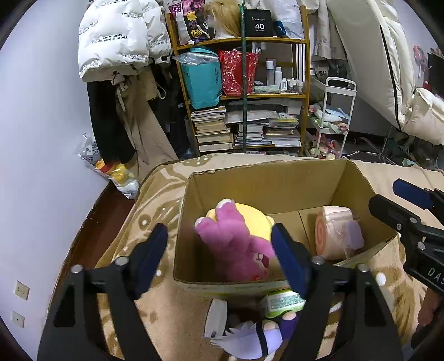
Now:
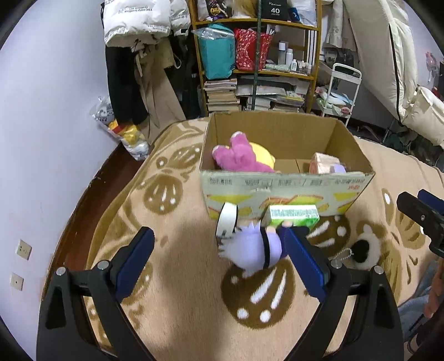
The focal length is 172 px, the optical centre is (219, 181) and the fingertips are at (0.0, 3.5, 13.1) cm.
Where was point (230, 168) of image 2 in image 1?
[217, 252]
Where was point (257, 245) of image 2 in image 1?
[253, 344]
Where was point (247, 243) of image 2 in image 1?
[241, 343]
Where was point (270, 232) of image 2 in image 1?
[268, 328]
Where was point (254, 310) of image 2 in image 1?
out of view
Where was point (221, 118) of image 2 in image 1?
[203, 179]
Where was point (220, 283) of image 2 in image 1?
out of view
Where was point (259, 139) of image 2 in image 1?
[252, 197]
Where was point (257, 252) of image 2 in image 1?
[253, 349]
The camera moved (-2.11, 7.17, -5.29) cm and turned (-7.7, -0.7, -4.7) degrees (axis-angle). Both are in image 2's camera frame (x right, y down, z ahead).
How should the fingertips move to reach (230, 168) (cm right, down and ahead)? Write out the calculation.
Same point in image 1: (217, 252)
Lens distortion: small
Without the rotation = (217, 252) rotated by (7.7, 0.7, 4.7) degrees = (215, 226)
Shift in y = 226 - 168 = 58 px
Pixels from centre = 226 - 181 = 45 px
Depth = (focal length * move down - pixels from centre * move ahead) / shift = (172 * 7.17 - 45 * (-5.29)) / 58 = (1233.24 - (-238.05)) / 58 = 1471.29 / 58 = 25.4 cm
Right of the camera = (x - centre x) * depth / focal length = (230 - 219) * 25.4 / 172 = 1.6 cm
Down from the camera = (y - centre y) * depth / focal length = (168 - 181) * 25.4 / 172 = -1.9 cm
Offset = (right, down, depth) - fingertips = (1.6, -1.9, 25.4) - (0.0, 3.5, 13.1) = (1.6, -5.4, 12.3) cm
Between the fingers? no
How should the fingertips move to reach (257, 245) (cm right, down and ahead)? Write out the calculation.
Same point in image 1: (253, 344)
Lens distortion: too large to triangulate
Depth by eye ≈ 17.6 cm
Right of the camera ≈ 4.2 cm
Down from the camera ≈ 7.1 cm
Offset = (right, down, depth) - fingertips = (4.2, 7.1, 17.6) - (0.0, 3.5, 13.1) = (4.2, 3.6, 4.5) cm
Between the fingers? no
